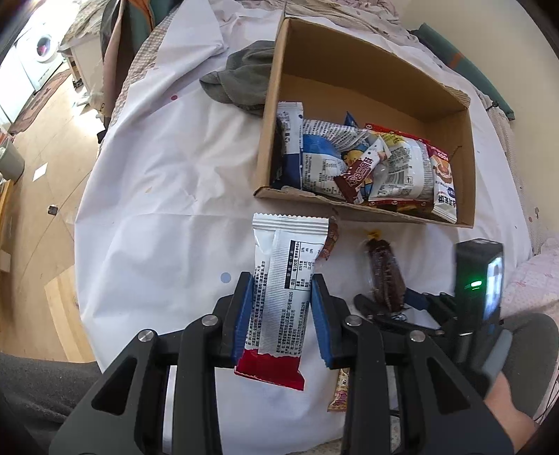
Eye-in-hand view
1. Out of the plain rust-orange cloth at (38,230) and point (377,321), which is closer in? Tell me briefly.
I can't spot any plain rust-orange cloth.
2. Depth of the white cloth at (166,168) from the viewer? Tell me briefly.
About 0.225 m from the camera.
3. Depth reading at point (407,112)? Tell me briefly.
Looks like 0.271 m.
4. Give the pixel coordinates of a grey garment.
(243,80)
